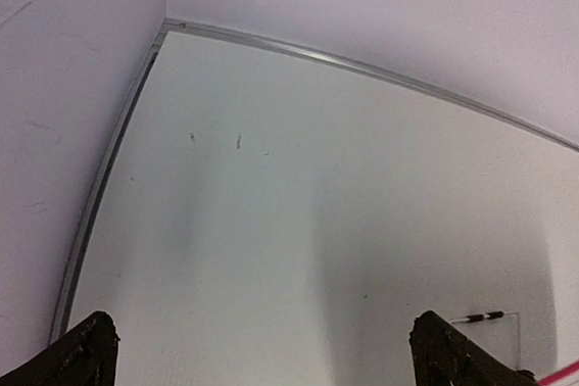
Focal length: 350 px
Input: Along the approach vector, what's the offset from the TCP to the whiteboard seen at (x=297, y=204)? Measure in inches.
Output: Around 12.1in forward.
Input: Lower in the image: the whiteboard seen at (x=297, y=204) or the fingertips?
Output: The fingertips are lower in the image.
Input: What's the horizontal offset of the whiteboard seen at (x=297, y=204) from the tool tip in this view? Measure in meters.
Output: From here, 0.037m right.
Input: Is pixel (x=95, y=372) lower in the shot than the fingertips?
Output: Yes.
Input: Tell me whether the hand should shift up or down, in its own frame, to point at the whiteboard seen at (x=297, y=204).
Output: The gripper should go down.
